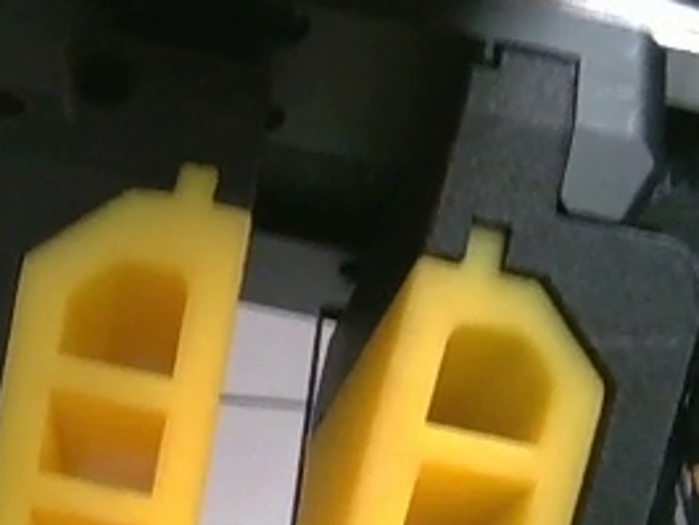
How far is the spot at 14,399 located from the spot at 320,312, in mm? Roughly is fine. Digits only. 67
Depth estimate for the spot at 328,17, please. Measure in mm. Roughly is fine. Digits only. 104
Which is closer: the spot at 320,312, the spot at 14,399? spot at 14,399
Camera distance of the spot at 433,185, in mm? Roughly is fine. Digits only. 106
